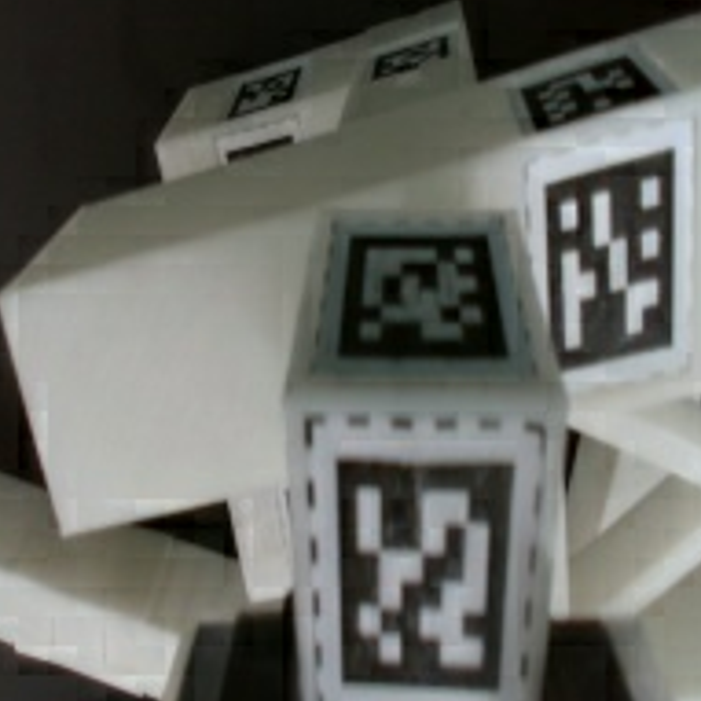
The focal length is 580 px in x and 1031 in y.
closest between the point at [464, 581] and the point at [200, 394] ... the point at [464, 581]
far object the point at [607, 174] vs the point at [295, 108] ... the point at [295, 108]
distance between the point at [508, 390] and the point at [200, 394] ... 6.5 centimetres
